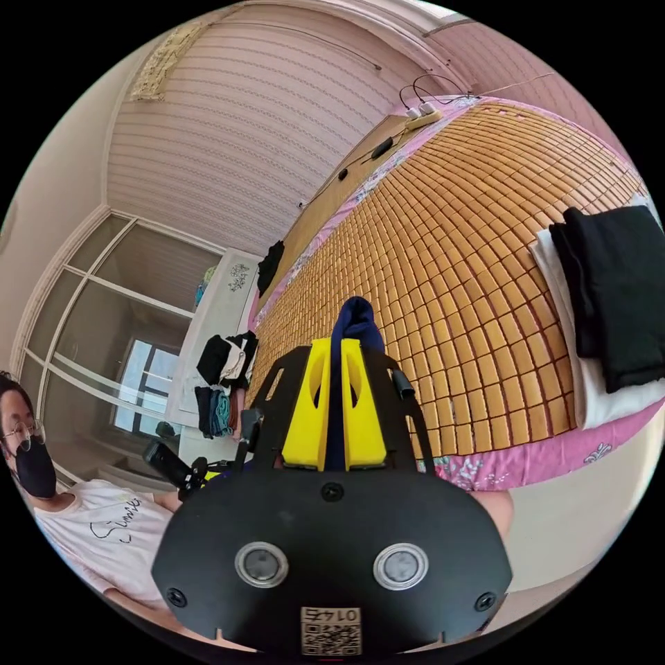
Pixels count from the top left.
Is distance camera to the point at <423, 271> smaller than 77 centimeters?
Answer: yes
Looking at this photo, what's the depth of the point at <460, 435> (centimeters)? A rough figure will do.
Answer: Approximately 20 centimeters.
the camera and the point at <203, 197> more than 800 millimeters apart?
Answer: yes
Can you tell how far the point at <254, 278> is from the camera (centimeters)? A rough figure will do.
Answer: Depth: 185 centimeters.
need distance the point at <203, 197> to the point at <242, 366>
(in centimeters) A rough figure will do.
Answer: About 174 centimeters, straight-line.
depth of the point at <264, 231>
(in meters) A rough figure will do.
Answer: Close to 1.76 meters.
